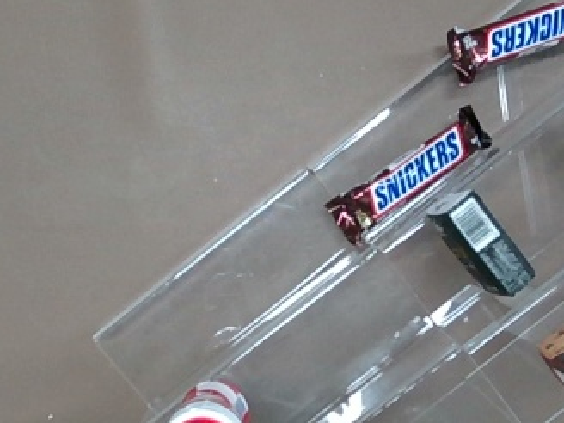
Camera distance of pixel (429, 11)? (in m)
0.587 m
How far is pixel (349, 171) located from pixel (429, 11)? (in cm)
14.8 cm
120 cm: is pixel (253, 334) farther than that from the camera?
no
